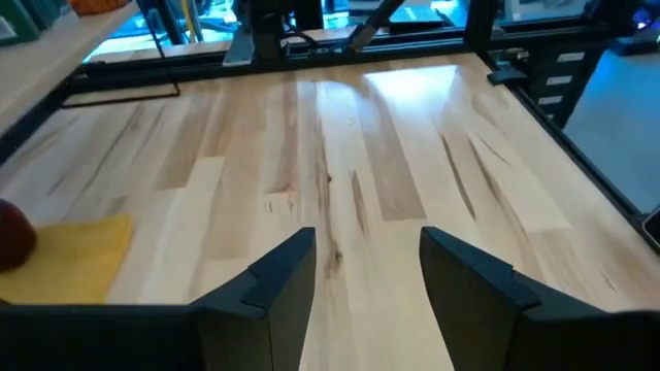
- To line the hand up with the yellow cloth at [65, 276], how far left or right, and how far up or down?
A: right 26.1 cm, down 12.7 cm
B: left 26.1 cm, up 12.7 cm
C: left 26.1 cm, down 12.7 cm
D: right 26.1 cm, up 12.7 cm
- C: left 26.1 cm, down 12.7 cm
- Is the small dark red apple left or right of the robot hand?
A: left
B: right
- A: left
- How far must you still advance to be level with the small dark red apple?
A: 17.8 cm
B: 26.6 cm
C: 40.0 cm
- A: 17.8 cm
